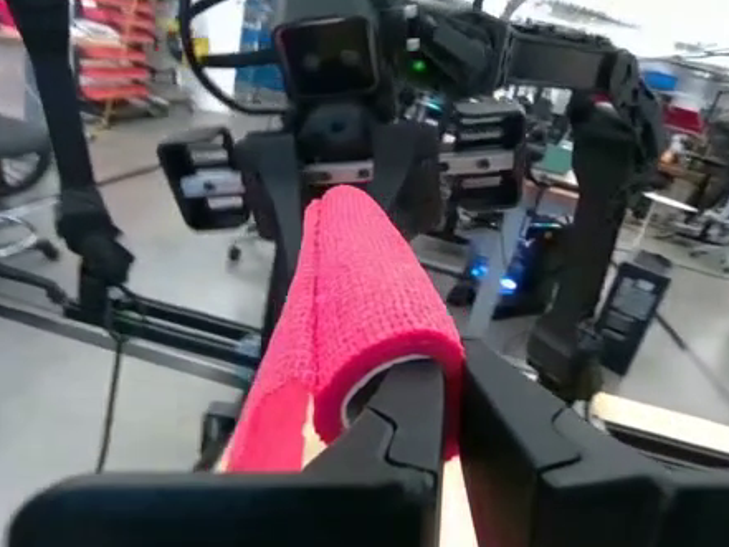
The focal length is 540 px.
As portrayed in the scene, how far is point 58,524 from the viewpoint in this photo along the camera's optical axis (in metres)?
0.035

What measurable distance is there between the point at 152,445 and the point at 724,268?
471.6 cm

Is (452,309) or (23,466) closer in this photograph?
(23,466)

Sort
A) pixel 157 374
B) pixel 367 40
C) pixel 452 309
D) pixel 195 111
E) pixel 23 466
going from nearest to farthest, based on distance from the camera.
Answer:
1. pixel 367 40
2. pixel 23 466
3. pixel 157 374
4. pixel 452 309
5. pixel 195 111

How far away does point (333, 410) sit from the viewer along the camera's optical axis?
93 millimetres

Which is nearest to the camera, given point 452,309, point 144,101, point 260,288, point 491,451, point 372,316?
point 491,451

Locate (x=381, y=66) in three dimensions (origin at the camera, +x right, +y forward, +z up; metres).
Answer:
(0.008, 0.249, 0.095)

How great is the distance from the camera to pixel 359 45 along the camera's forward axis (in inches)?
9.57

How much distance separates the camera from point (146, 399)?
1604mm

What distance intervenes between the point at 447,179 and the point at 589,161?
312 mm

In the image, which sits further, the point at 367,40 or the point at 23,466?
the point at 23,466

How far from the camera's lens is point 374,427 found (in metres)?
0.069

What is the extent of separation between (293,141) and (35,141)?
1.925 m

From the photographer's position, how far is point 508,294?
2767mm

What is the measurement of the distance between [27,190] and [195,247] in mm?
801

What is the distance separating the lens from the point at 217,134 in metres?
0.261

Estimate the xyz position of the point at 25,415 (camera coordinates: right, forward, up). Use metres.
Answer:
(-0.890, 1.449, -0.375)

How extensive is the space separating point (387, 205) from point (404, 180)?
0.016 meters

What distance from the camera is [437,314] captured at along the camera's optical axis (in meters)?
0.100

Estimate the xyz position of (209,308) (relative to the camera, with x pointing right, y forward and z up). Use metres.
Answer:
(-0.603, 2.133, -0.136)

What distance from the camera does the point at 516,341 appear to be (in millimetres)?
2609

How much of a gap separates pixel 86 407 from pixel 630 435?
1399 millimetres

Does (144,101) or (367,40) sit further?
(144,101)
